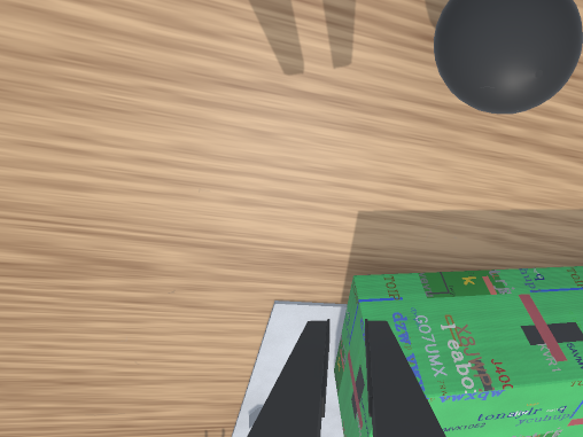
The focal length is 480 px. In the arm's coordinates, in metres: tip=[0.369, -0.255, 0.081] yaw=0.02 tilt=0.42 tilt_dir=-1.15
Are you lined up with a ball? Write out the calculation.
Ball: pixel (507, 40)
Going straight down, the gripper lands at: (318, 175)
Gap right in the image ≈ 0.062 m
Gap up in the image ≈ 0.090 m
Image right, in the arm's axes = (cos(yaw), sin(yaw)) = (cos(0.02), sin(0.02)) = (1.000, 0.020)
Image up, in the arm's axes = (-sin(yaw), cos(yaw)) = (-0.020, 1.000)
Move = gap right × image right + gap up × image up = 0.062 × (1.000, 0.020) + 0.090 × (-0.020, 1.000) = (0.060, 0.091) m
Goal = tip + move = (0.369, -0.255) + (0.060, 0.091) = (0.429, -0.164) m
Distance to move = √(0.060² + 0.091²) = 0.109 m
Lined up (within 0.02 m)? 0.109 ≥ 0.02, so no
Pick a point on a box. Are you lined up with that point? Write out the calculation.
Box: pixel (528, 350)
Going straight down, the gripper lands at: (318, 175)
Gap right in the image ≈ 0.108 m
Gap up in the image ≈ -0.089 m
Image right, in the arm's axes = (cos(yaw), sin(yaw)) = (cos(0.02), sin(0.02)) = (1.000, 0.020)
Image up, in the arm's axes = (-sin(yaw), cos(yaw)) = (-0.020, 1.000)
Move = gap right × image right + gap up × image up = 0.108 × (1.000, 0.020) + (-0.089) × (-0.020, 1.000) = (0.110, -0.087) m
Goal = tip + move = (0.369, -0.255) + (0.110, -0.087) = (0.479, -0.342) m
Distance to move = √(0.110² + (-0.087)²) = 0.140 m
Lined up (within 0.02 m)? 0.140 ≥ 0.02, so no
